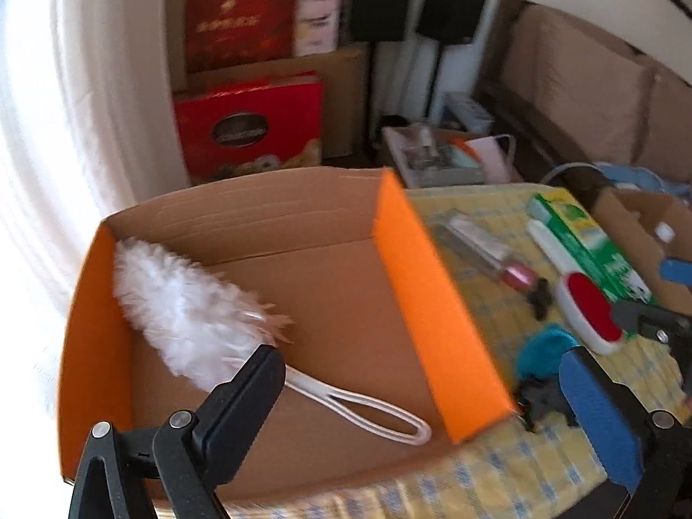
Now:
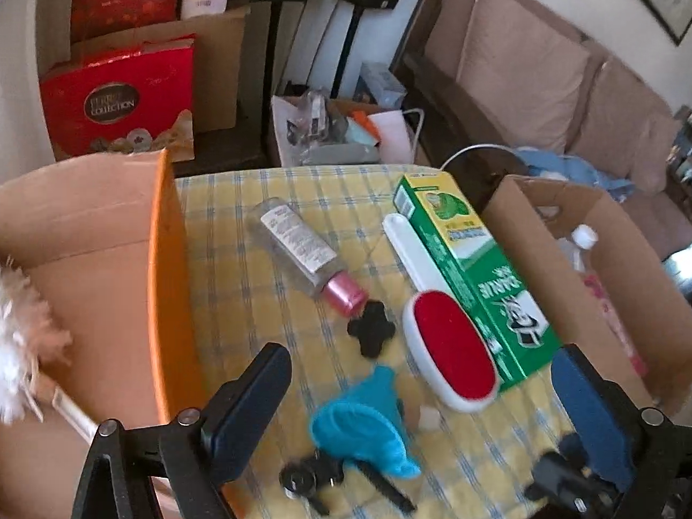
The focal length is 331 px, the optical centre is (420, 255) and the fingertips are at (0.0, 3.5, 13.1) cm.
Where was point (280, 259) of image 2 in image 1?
[467, 253]
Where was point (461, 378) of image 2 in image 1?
[604, 329]
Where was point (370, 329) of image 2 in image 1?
[539, 300]
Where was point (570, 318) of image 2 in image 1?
[663, 288]
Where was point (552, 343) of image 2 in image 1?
[656, 304]
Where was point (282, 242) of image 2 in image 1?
[471, 240]
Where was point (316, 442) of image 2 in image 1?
[521, 376]
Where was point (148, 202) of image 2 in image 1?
[364, 208]
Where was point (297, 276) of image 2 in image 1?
[483, 265]
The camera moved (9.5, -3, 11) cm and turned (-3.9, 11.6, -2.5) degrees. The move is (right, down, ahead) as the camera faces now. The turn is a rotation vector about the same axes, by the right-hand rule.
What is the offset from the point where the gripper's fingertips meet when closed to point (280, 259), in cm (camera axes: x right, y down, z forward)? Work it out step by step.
Same point in image 1: (467, 253)
Lens distortion: too large to triangulate
Estimated depth ≈ 25.6 cm
Right of the camera ≈ -11.6 cm
Down from the camera ≈ 0.3 cm
From the fingertips = (right, down, depth) - fingertips = (-11.6, 0.3, 25.6) - (0.0, 3.5, 13.1) = (-11.6, -3.2, 12.5) cm
Would the fingertips close on that exact spot? no
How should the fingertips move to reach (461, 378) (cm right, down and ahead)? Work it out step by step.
Same point in image 1: (604, 329)
Lens distortion: too large to triangulate
Estimated depth ≈ 23.6 cm
Right of the camera ≈ 3.0 cm
Down from the camera ≈ 9.3 cm
From the fingertips = (right, down, depth) - fingertips = (3.0, 9.3, 23.6) - (0.0, 3.5, 13.1) = (3.0, 5.8, 10.5) cm
Would the fingertips close on that exact spot? no
